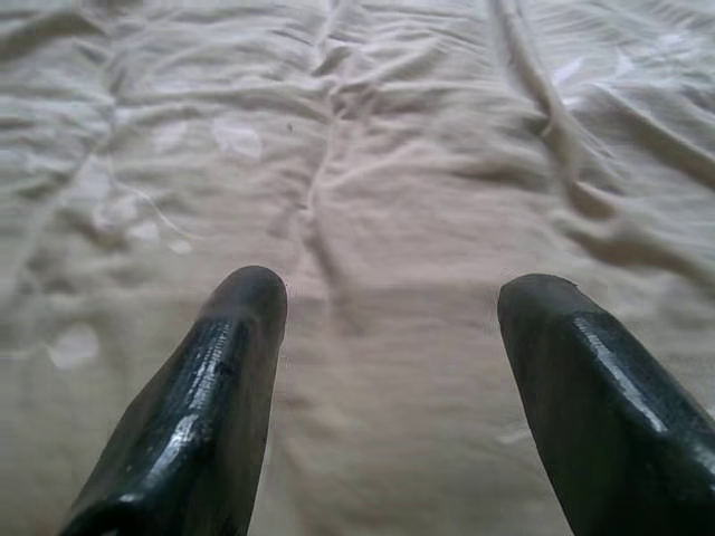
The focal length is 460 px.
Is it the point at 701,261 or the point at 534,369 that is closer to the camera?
the point at 534,369

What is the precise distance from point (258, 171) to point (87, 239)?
9.6 cm

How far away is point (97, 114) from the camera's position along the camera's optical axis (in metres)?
0.283

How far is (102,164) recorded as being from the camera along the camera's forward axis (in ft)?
0.851

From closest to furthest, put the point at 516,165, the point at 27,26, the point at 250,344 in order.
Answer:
the point at 250,344 < the point at 516,165 < the point at 27,26

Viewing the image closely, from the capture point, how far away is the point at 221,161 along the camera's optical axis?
264mm

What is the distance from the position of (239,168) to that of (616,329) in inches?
9.10

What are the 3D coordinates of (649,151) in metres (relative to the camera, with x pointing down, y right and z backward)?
(-0.070, 0.176, -0.270)

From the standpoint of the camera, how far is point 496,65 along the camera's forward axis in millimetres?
319

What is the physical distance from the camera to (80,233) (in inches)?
9.10

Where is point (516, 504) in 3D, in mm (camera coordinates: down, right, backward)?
(91, 61, -172)

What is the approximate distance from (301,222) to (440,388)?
0.364 feet

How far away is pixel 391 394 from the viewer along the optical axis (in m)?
0.192

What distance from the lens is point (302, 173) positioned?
0.261 meters

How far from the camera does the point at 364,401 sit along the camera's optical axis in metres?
0.191

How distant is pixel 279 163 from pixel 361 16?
0.566 feet

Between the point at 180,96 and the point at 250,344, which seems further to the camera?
the point at 180,96

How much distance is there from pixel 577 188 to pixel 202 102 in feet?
0.775

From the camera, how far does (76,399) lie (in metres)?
0.187

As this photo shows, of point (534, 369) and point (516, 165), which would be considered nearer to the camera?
point (534, 369)

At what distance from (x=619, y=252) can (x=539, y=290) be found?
172 mm

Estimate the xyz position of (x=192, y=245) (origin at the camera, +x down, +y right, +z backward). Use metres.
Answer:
(-0.011, -0.084, -0.230)

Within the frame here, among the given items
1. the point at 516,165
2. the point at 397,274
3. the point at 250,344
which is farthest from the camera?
the point at 516,165
